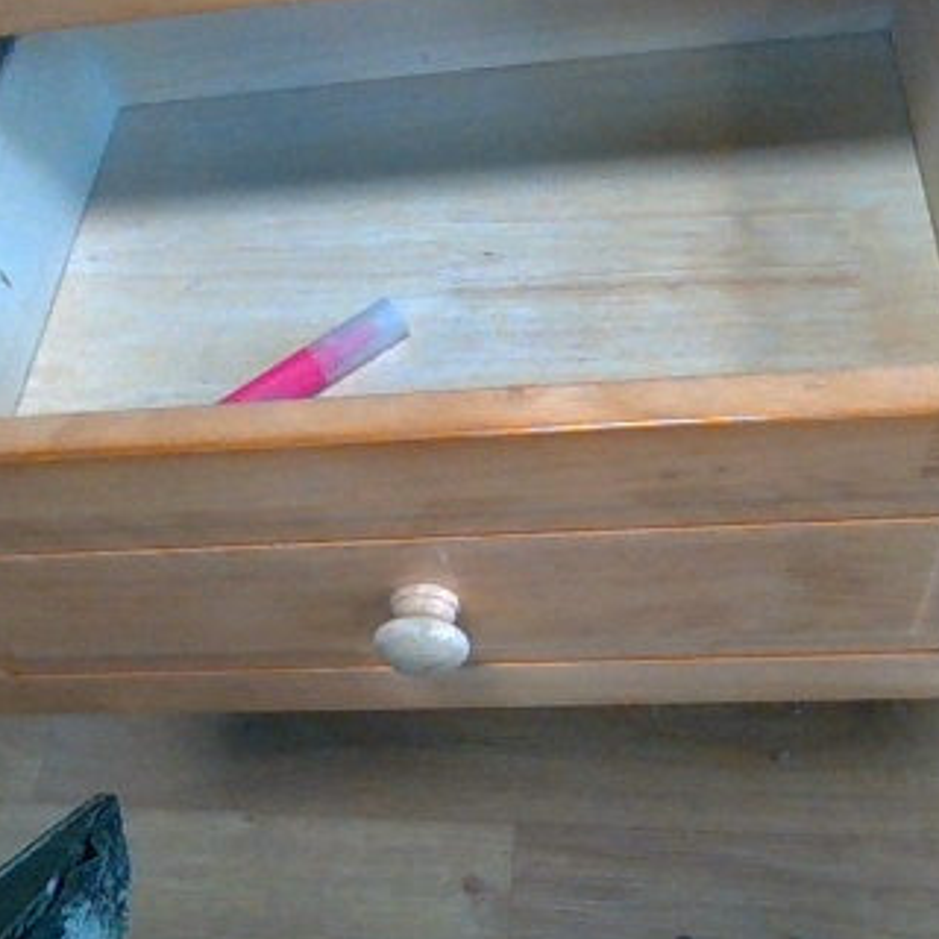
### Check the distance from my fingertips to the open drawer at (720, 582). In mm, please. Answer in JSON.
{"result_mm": 204}

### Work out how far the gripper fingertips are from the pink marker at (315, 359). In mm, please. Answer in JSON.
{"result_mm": 322}

